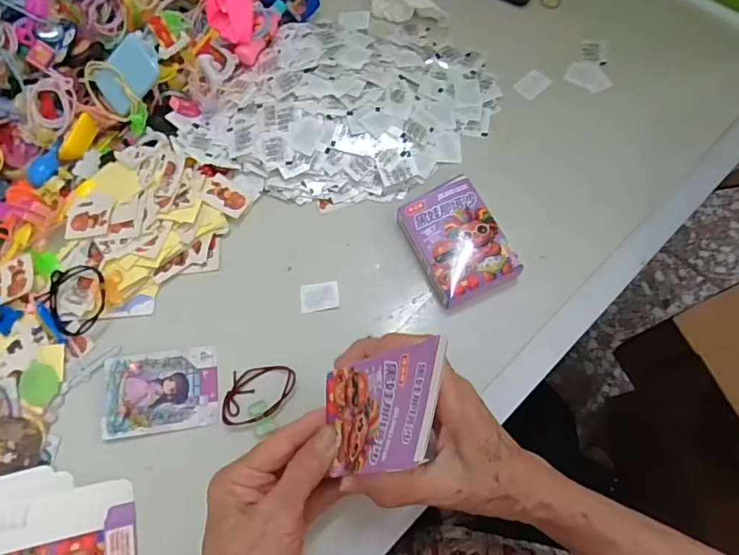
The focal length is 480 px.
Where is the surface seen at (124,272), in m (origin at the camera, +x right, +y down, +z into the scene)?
(-0.203, -0.004, 0.401)

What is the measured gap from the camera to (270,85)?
1.458 feet

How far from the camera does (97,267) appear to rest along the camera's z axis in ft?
1.32

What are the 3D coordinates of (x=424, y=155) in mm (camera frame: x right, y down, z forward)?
(49, -109, 433)

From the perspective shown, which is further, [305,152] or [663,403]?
[663,403]

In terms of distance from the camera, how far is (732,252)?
3.402ft

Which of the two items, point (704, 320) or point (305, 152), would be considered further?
point (305, 152)

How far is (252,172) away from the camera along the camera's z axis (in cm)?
43.8

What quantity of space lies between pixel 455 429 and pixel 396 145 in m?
0.25

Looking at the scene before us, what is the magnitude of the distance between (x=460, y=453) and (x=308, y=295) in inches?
7.19

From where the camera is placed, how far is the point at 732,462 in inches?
21.93

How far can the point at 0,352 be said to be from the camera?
388 millimetres

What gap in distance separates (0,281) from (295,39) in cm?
33.9

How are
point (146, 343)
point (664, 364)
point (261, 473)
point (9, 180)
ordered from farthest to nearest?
point (664, 364), point (9, 180), point (146, 343), point (261, 473)

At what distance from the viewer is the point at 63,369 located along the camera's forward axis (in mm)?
386

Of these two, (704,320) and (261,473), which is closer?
(261,473)

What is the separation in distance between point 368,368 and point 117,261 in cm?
24.6

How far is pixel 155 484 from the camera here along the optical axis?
14.04 inches

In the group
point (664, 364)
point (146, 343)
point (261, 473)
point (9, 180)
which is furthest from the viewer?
point (664, 364)

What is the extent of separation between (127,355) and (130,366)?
1.0 cm

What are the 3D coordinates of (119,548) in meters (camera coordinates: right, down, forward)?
(-0.174, 0.189, 0.336)

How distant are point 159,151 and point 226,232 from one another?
0.310 ft

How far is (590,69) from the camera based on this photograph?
1.500 feet
